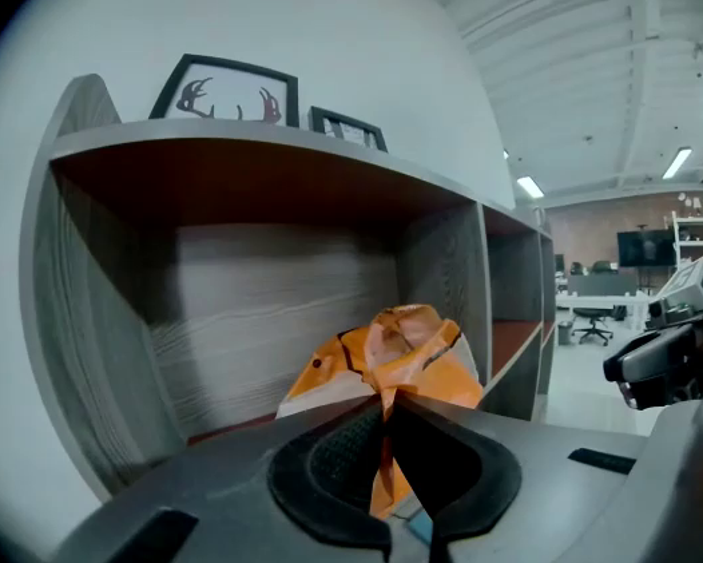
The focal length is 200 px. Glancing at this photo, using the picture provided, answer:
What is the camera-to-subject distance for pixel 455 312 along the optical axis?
21.0 centimetres

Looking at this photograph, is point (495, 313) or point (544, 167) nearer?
point (495, 313)

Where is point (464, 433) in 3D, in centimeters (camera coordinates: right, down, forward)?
(4.0, 5.7, 5.6)

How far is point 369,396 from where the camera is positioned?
10.0 cm

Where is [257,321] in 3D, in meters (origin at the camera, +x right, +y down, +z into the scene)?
(-0.095, 0.039, 0.195)

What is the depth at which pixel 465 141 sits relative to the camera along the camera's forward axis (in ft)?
1.39

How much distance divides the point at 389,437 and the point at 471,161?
23.34 inches

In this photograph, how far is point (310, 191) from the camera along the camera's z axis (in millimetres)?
144

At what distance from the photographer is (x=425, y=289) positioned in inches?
9.69

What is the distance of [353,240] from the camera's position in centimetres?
25.4

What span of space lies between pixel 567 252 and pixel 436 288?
5377mm

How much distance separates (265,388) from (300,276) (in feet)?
0.41

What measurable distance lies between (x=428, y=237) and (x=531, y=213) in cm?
47.6

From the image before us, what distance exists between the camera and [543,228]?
0.46 metres

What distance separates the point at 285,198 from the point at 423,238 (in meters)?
0.17

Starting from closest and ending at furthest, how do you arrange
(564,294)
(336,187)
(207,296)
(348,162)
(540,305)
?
(348,162) → (336,187) → (207,296) → (540,305) → (564,294)

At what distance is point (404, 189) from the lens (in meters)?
0.15

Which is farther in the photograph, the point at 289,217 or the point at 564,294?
the point at 564,294

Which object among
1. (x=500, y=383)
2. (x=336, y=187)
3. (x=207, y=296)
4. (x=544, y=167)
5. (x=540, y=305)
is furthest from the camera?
(x=544, y=167)

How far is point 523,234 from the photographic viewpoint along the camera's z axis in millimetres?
349

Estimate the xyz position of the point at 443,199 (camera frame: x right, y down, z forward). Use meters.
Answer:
(0.083, -0.078, 0.171)

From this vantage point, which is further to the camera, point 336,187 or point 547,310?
point 547,310

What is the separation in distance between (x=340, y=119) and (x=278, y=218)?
173 millimetres
